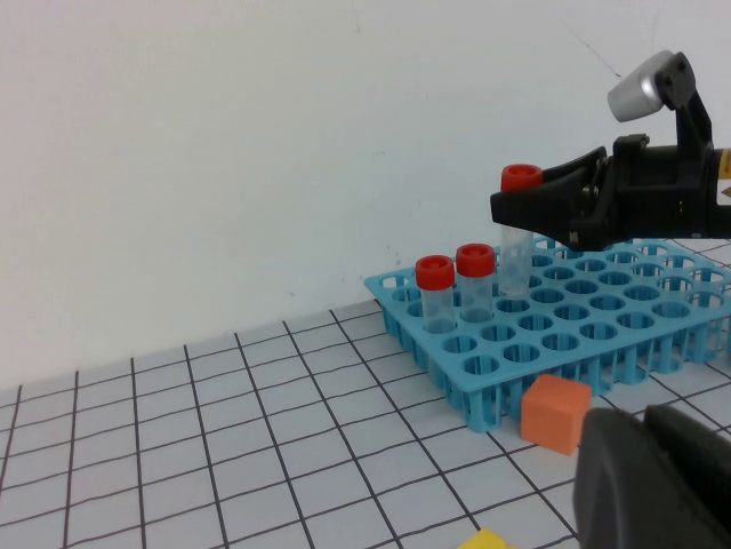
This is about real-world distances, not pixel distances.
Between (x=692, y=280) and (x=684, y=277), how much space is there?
0.033ft

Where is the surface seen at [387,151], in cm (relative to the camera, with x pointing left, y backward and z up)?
(-1.9, -66.6, 12.4)

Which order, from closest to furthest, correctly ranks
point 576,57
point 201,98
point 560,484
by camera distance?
point 560,484, point 201,98, point 576,57

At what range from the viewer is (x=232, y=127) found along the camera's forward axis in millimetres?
606

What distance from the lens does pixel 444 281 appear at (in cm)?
52.0

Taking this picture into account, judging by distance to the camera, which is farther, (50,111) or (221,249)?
(221,249)

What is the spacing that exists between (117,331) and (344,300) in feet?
0.718

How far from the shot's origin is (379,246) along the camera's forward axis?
702 mm

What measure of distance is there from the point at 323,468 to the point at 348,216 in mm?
275

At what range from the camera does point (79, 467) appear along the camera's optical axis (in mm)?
507

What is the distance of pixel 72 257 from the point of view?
60.1 cm

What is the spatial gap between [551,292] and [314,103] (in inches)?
10.45

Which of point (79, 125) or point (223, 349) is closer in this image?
point (79, 125)

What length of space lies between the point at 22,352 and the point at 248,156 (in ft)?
0.864

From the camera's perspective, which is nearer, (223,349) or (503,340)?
(503,340)

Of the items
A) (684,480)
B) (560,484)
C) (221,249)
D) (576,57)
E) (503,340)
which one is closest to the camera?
(684,480)

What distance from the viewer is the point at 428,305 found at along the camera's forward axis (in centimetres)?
53.4

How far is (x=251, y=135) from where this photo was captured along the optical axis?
0.614 meters

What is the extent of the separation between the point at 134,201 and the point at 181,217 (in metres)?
0.041

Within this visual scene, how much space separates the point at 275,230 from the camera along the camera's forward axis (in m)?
0.656

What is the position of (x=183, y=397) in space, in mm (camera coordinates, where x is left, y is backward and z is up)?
(154, -581, -97)

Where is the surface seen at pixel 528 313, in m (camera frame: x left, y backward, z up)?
(-0.126, -0.549, -0.026)

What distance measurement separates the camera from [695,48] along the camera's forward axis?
74.6 cm
